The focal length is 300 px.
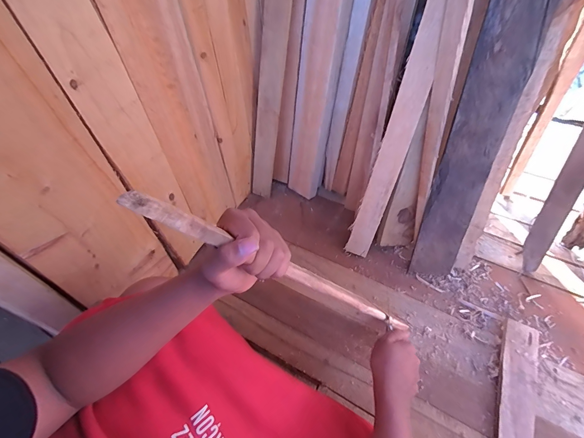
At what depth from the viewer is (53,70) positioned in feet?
1.235

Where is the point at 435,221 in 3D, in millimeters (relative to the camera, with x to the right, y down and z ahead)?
(320, 6, 667)

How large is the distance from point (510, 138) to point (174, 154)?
0.656m

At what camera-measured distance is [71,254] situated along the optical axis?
489 millimetres

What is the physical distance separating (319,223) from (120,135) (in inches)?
21.00

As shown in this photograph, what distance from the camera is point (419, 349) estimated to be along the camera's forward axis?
630mm

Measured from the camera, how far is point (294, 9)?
66.1cm

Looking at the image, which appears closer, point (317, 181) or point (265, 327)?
point (265, 327)

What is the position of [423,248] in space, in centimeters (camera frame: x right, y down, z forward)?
(31.2, 7.0, 71.0)

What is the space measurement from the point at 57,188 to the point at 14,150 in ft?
0.228

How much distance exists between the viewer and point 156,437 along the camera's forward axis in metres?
0.353

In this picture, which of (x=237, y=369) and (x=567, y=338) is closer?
(x=237, y=369)

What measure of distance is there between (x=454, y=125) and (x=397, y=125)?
106mm

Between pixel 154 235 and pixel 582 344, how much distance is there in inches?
36.79

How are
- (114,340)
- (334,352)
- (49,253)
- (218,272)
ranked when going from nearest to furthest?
1. (218,272)
2. (114,340)
3. (49,253)
4. (334,352)

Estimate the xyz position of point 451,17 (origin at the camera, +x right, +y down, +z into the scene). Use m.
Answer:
(0.275, -0.349, 0.519)

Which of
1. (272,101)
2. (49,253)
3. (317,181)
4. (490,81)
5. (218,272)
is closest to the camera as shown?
(218,272)

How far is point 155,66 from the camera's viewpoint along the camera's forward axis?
49.5 centimetres

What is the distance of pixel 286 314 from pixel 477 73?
0.600 metres

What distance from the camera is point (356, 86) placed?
740 millimetres

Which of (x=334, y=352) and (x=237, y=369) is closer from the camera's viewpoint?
(x=237, y=369)

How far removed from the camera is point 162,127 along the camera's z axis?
54.3 cm

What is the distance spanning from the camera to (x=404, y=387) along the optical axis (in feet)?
1.499
